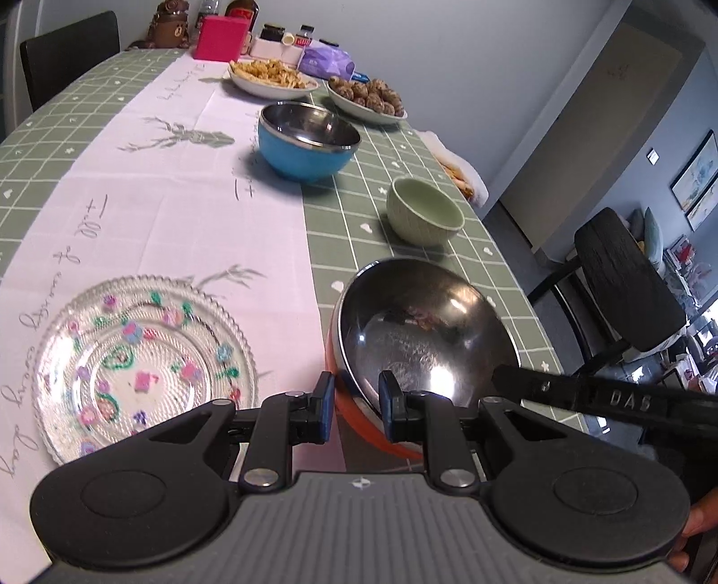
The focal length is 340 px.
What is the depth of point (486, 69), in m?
1.010
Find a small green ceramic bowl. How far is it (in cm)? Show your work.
Position in the image: (417, 218)
Endpoints: (387, 194), (454, 234)
Size in pixels = √((454 − 387)² + (234 − 194)²) = 78 px
True size ≈ 8.6 cm
Depth = focal length × true size ÷ size in pixels = 340 × 8.6 ÷ 78 = 37.5 cm
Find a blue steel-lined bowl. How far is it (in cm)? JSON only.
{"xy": [310, 147], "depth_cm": 32.6}
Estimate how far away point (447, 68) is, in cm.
99.6
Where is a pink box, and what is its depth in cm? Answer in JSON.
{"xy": [223, 35], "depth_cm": 57.4}
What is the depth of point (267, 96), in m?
0.514
